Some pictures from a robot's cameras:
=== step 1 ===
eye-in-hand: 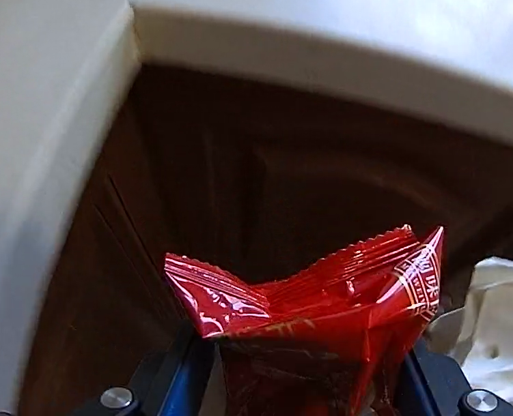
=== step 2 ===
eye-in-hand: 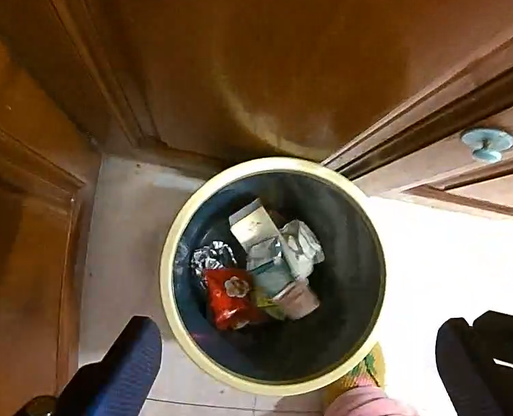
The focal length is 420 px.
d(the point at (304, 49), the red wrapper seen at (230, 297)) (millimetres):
397
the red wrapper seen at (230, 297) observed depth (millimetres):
549
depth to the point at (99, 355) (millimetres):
567
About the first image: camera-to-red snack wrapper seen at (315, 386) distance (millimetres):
99
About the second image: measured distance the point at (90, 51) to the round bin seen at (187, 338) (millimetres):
264
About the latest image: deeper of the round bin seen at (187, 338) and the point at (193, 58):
round bin seen at (187, 338)
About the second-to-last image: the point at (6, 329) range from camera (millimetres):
140
